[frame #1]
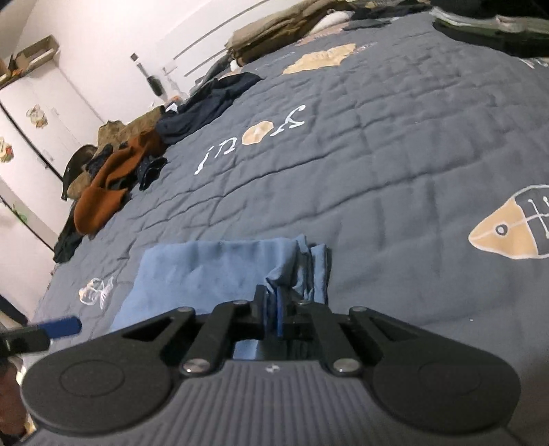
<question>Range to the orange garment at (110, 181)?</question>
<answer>roughly 56.1 centimeters</answer>
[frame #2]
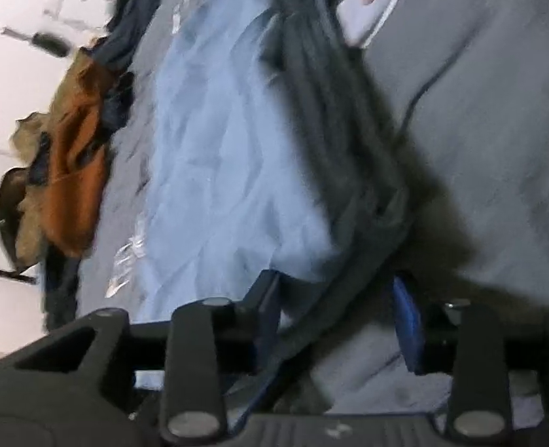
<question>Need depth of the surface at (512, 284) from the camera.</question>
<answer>roughly 12.8 centimeters</answer>
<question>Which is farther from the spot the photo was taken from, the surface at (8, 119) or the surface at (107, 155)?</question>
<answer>the surface at (8, 119)</answer>
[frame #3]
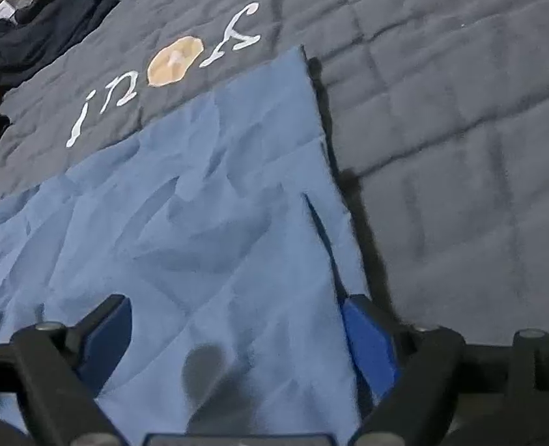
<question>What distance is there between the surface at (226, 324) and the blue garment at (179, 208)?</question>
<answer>roughly 8.2 centimeters</answer>
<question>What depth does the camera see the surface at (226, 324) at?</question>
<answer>roughly 18.9 centimeters</answer>
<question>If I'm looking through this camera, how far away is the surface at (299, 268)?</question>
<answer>roughly 19.3 centimeters</answer>
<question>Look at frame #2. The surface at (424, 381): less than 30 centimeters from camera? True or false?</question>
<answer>true</answer>
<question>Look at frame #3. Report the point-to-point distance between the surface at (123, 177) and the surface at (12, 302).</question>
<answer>roughly 10.4 centimeters</answer>
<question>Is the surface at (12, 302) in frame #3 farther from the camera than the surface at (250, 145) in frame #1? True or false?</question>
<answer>false</answer>
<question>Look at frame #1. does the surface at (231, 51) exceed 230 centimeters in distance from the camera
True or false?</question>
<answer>false</answer>
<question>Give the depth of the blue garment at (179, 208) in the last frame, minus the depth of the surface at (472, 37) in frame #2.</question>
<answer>10.6 centimeters</answer>
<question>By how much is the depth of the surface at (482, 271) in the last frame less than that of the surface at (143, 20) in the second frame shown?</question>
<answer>65.7 centimeters</answer>
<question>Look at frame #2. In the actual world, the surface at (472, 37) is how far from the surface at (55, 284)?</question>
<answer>roughly 93.2 centimeters</answer>
